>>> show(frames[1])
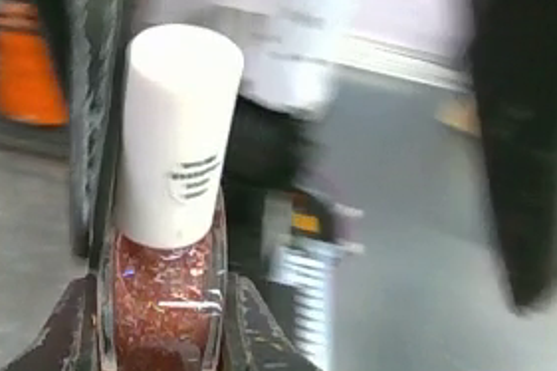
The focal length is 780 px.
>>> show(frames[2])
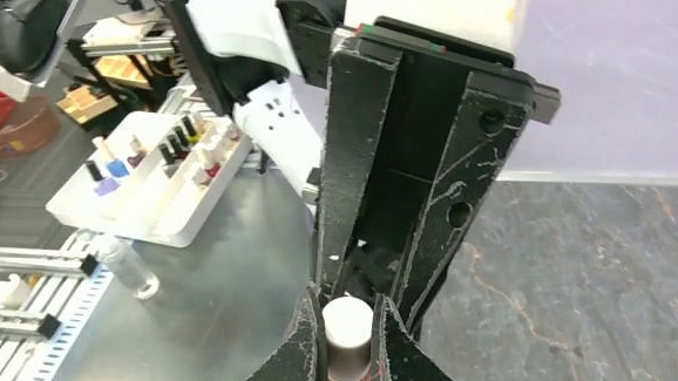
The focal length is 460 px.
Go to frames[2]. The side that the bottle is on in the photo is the left.
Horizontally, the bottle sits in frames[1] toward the left.
